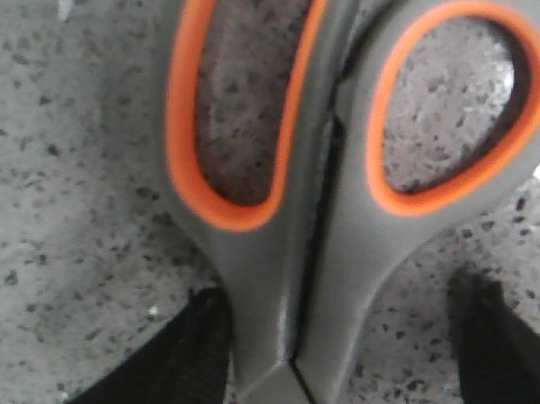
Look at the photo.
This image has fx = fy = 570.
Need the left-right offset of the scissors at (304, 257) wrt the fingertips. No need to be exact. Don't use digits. One centimetre left
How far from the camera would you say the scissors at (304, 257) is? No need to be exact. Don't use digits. Twelve centimetres
